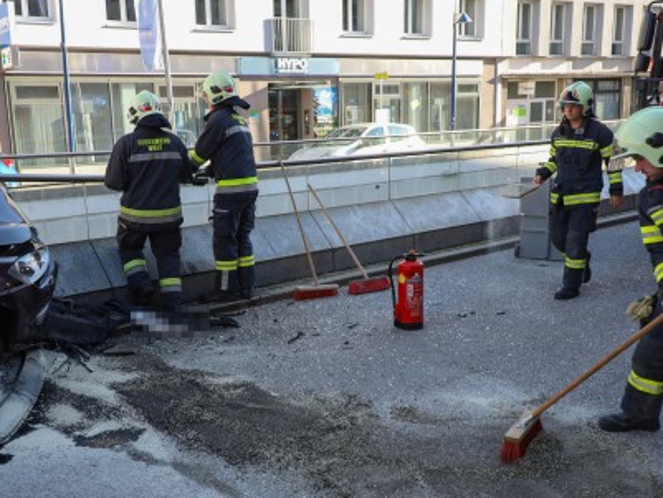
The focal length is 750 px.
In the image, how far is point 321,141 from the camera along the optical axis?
10.7 meters

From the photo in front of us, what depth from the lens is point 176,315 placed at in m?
6.42

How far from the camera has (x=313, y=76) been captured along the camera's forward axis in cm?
2747

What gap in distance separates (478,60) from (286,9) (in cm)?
925

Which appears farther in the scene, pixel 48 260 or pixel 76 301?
pixel 76 301

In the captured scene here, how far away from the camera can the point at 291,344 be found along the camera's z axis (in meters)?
6.08

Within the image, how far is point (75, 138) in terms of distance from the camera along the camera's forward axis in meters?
22.1

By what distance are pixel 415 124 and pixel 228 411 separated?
27436 millimetres

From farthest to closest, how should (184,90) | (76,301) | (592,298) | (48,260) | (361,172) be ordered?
(184,90) → (361,172) → (592,298) → (76,301) → (48,260)

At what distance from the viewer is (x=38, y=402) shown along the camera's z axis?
4677 mm

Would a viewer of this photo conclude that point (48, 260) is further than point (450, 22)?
No

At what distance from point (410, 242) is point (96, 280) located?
13.2 ft

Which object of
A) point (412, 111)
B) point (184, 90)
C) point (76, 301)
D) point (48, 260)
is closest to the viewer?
point (48, 260)

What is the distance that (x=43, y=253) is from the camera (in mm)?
5079

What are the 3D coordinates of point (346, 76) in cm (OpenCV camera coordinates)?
(52, -632, 2823)

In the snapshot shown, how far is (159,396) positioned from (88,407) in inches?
18.7

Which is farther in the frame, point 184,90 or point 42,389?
point 184,90

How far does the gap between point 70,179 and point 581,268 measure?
4.96 metres

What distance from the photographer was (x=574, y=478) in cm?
387

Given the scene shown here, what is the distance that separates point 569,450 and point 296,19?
956 inches

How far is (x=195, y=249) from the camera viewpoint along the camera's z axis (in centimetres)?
738

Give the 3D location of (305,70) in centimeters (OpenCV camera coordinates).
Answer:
(-96, -628, 2692)

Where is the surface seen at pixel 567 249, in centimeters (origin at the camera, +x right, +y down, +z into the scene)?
(231, 1, 762)
